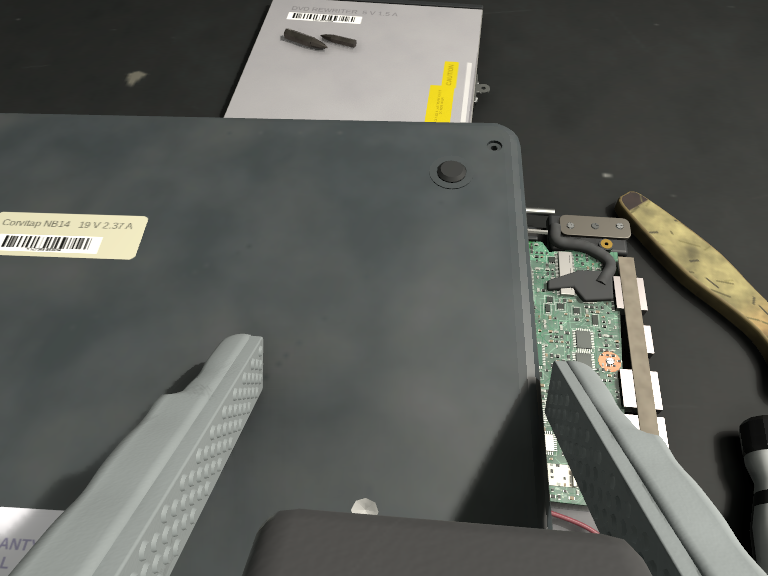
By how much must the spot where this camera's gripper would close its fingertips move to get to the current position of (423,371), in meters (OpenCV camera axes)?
(0.005, 0.000, 0.004)

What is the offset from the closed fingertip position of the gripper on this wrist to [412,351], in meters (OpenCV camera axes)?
(0.002, -0.006, 0.008)

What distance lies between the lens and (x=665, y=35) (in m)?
0.345

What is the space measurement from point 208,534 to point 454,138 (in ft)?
0.513

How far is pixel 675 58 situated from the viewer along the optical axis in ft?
1.095

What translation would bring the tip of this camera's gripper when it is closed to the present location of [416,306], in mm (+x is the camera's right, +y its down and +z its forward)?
(4, -19, 16)

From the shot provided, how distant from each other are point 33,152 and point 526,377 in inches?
7.84

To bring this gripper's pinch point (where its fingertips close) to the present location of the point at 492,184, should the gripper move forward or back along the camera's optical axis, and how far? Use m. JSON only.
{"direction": "forward", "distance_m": 0.041}

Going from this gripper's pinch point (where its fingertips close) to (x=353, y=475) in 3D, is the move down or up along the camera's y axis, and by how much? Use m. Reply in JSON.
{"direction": "down", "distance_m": 0.025}

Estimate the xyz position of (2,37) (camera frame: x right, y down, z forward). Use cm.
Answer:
(-23.6, -15.5, 36.2)

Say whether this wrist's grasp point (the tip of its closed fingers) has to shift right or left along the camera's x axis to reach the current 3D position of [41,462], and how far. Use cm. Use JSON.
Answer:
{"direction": "left", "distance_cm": 10.0}

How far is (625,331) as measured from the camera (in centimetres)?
22.9

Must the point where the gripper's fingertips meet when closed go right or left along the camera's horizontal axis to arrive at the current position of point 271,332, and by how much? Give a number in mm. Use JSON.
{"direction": "left", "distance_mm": 41}

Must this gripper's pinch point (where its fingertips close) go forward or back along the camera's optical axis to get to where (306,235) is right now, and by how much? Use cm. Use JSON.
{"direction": "forward", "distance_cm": 3.2}

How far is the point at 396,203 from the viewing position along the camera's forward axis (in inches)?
8.07

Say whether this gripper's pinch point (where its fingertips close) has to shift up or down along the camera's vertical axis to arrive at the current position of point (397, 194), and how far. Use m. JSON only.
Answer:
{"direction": "up", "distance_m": 0.058}

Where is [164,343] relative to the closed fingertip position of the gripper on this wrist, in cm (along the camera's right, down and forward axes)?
(-7.3, -0.8, 1.2)

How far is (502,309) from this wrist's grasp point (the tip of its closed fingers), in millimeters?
38

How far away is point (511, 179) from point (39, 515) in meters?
0.177

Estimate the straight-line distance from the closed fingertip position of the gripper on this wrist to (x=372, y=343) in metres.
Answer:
0.016
